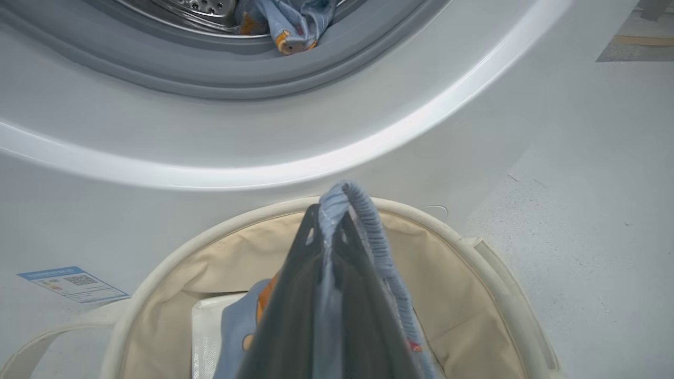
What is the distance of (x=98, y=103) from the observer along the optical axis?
163mm

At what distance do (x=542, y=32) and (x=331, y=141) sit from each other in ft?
0.58

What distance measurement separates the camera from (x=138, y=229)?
24.4cm

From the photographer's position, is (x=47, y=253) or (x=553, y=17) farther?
(x=47, y=253)

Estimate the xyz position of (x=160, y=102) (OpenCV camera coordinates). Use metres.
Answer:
(-0.118, -0.055, 0.171)

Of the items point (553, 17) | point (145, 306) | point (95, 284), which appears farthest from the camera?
point (95, 284)

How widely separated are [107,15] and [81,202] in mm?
147

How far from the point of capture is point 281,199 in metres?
0.26

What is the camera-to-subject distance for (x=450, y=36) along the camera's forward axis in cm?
18.2

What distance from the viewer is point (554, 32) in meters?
0.18

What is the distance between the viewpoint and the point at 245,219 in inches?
9.97

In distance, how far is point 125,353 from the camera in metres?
0.19

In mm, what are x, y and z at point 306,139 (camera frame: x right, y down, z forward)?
(-25, -38, 229)

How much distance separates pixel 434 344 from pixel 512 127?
0.761 ft

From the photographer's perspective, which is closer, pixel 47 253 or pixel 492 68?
pixel 492 68

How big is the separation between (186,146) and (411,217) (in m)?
0.20

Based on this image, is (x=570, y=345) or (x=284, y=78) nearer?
(x=284, y=78)

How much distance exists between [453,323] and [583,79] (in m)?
0.25

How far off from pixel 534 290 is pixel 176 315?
0.53 m

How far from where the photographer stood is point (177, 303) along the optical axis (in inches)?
9.55

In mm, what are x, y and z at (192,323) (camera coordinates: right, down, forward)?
(-148, 146, 263)

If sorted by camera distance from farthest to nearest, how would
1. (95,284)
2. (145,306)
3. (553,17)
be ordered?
(95,284) → (145,306) → (553,17)

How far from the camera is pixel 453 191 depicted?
0.32m
